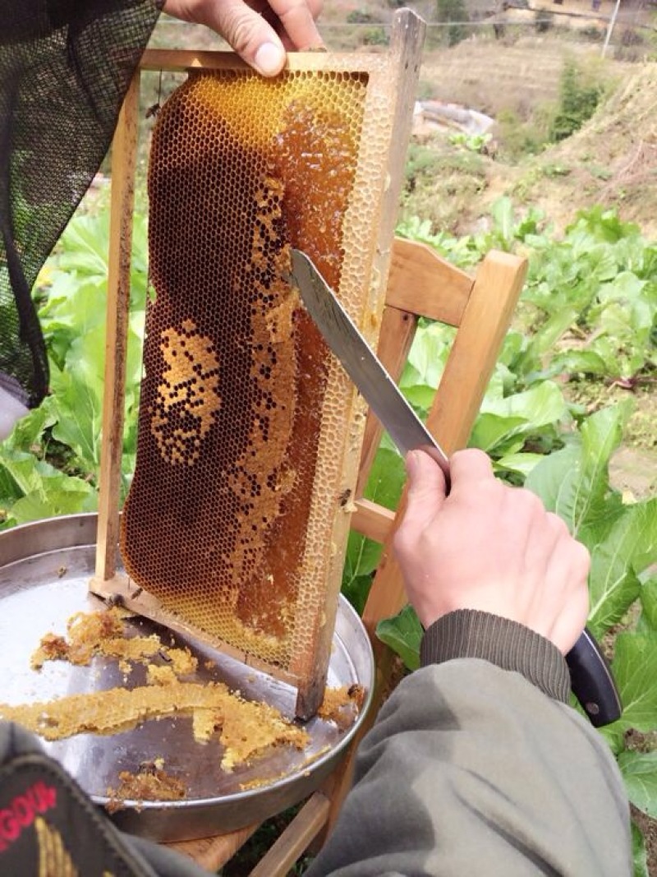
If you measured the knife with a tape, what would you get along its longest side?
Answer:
364 millimetres.
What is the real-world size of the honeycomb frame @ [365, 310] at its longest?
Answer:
435 millimetres.
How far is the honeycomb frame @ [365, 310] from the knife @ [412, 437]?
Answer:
88 millimetres.
